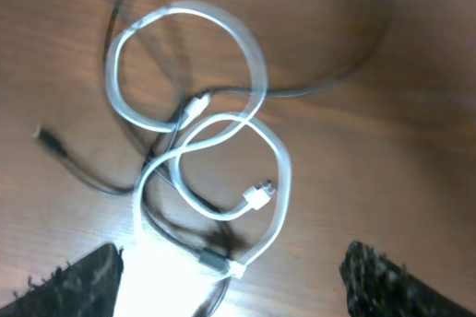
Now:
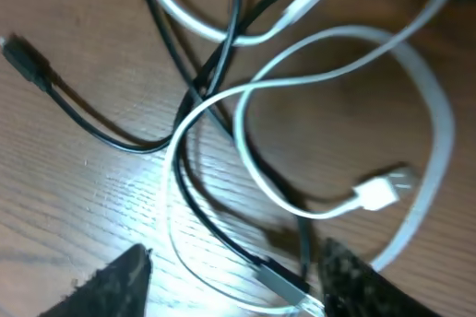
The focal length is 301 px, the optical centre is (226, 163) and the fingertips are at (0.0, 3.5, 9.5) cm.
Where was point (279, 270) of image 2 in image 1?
[211, 253]
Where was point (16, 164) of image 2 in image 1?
[36, 223]
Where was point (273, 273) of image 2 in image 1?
[208, 257]
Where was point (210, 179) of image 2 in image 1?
[167, 210]
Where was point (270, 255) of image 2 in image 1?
[206, 247]
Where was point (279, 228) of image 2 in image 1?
[210, 233]
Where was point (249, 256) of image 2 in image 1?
[194, 250]
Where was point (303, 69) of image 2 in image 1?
[205, 139]
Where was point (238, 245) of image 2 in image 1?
[186, 244]
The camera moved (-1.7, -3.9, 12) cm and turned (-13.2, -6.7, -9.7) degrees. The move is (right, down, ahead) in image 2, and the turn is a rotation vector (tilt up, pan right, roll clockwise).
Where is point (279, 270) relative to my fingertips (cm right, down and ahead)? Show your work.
Same point in image 1: (211, 253)
Lens distortion: small
Without the rotation = (211, 253) rotated by (13.2, 6.7, 9.7) degrees = (237, 181)
Parallax in y = 181 − 270 = -89 px
Pixels from centre = 181 − 163 = 18 px
Depth = (focal length × move down − pixels from centre × move ahead) ÷ parallax = (301 × (-3.9) − 18 × 12) ÷ (-89) = (-1173.9 − 216) ÷ (-89) = -1389.9 ÷ (-89) = 15.6 cm
Right of the camera = (x − centre x) × depth ÷ focal length = (279 − 226) × 15.6 ÷ 301 = 2.7 cm
Down from the camera = (y − centre y) × depth ÷ focal length = (270 − 163) × 15.6 ÷ 301 = 5.5 cm
From the fingertips = (right, down, depth) − fingertips = (2.7, 5.5, 15.6) − (0.0, 3.5, 9.5) = (2.7, 2.0, 6.1) cm
Between the fingers? no
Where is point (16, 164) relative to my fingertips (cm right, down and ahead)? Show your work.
Same point in image 1: (36, 223)
Lens distortion: small
Without the rotation = (36, 223) rotated by (13.2, 6.7, 9.7) degrees = (82, 124)
Parallax in x = 82 − 16 = 66 px
Pixels from centre = 82 − 226 = -144 px
Depth = (focal length × move right − pixels from centre × move ahead) ÷ parallax = (301 × (-1.7) − (-144) × 12) ÷ 66 = (-511.7 − (-1728)) ÷ 66 = 1216.3 ÷ 66 = 18.4 cm
Right of the camera ≈ -13.0 cm
Down from the camera ≈ 0.1 cm
From the fingertips = (right, down, depth) − fingertips = (-13.0, 0.1, 18.4) − (0.0, 3.5, 9.5) = (-13.0, -3.4, 8.9) cm
Between the fingers? no
